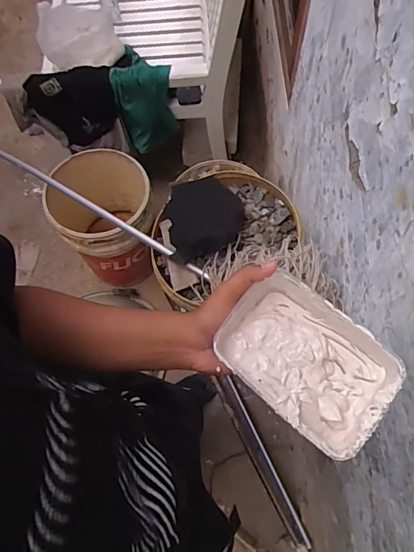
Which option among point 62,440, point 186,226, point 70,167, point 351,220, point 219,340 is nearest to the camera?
point 62,440

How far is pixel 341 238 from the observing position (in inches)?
31.77

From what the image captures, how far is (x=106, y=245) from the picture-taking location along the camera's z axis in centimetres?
130.8

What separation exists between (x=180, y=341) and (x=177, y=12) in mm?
1744

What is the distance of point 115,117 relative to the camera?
1472 mm

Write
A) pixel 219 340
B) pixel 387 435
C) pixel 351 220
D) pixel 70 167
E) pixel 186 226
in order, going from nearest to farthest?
pixel 219 340 → pixel 387 435 → pixel 351 220 → pixel 186 226 → pixel 70 167

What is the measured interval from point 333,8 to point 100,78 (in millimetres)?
817

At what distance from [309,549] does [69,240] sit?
1109 millimetres

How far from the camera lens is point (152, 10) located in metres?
1.77

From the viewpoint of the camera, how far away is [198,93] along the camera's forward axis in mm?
1448

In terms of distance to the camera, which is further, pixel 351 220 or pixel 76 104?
pixel 76 104

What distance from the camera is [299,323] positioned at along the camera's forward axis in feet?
1.50

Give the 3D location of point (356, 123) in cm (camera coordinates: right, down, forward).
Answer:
(24.7, -25.2, 71.4)

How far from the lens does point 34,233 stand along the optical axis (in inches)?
70.45

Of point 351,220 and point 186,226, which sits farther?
point 186,226

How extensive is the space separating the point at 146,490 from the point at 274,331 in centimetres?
19.5

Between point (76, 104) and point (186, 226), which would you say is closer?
point (186, 226)

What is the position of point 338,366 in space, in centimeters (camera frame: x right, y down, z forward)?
(13.5, 9.3, 44.4)

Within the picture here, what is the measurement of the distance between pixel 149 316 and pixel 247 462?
1097mm

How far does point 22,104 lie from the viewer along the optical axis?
4.618 ft

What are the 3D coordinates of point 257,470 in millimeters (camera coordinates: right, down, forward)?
(159, 605, 1342)

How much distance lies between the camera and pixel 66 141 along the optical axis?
1.56 meters

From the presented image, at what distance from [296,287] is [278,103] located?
1174 millimetres
